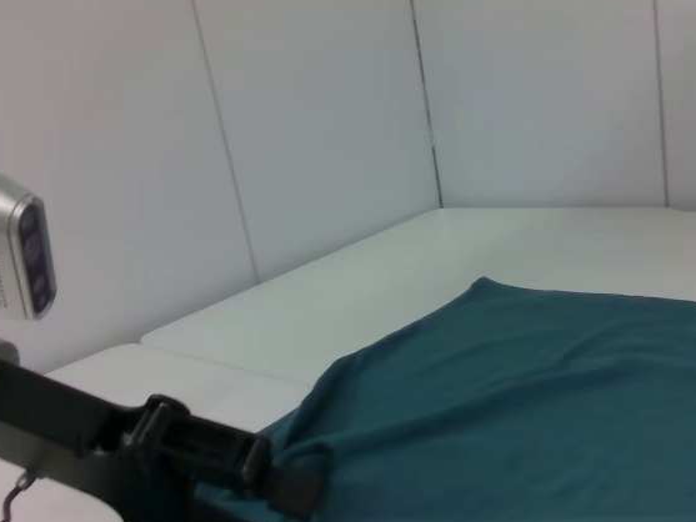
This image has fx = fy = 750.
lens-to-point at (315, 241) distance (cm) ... 111.7
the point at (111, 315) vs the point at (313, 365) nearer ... point at (313, 365)
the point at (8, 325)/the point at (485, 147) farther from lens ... point at (485, 147)
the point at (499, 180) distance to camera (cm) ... 117.3
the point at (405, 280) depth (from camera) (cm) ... 92.2
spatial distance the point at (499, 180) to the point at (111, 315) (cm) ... 60.7
